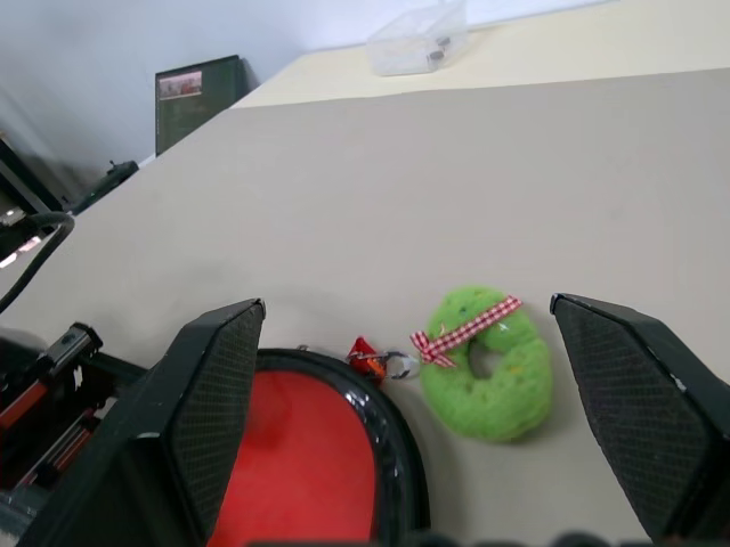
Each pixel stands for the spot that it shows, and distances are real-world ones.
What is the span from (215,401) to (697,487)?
0.071 metres

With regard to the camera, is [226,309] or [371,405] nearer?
[226,309]

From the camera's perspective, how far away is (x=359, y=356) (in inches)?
9.24

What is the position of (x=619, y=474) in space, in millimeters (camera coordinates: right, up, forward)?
(46, -35, 78)

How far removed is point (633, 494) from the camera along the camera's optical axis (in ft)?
0.243

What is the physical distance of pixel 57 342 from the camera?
0.192 metres

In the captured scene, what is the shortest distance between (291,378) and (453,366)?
78 millimetres

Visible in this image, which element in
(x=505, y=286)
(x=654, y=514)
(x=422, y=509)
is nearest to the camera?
(x=654, y=514)

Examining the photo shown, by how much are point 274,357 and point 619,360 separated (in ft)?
0.594

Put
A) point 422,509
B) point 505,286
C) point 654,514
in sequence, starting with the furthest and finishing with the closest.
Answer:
point 505,286 → point 422,509 → point 654,514

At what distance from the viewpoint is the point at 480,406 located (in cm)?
18.5

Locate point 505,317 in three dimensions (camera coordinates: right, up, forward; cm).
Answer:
(6.8, -2.1, 20.8)

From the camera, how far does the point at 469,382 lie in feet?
0.644

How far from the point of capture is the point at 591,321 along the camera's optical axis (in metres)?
0.087

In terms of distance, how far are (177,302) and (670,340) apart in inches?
13.18

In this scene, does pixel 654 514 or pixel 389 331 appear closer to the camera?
pixel 654 514

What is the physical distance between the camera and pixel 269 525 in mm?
186

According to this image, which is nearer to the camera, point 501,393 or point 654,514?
point 654,514

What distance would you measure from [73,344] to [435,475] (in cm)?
16.4

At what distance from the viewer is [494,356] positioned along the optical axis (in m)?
0.211

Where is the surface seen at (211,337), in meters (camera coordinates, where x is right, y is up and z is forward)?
(-0.025, -0.011, 0.076)

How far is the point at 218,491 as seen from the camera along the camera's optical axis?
7.4 cm

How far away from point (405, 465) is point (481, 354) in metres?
0.067
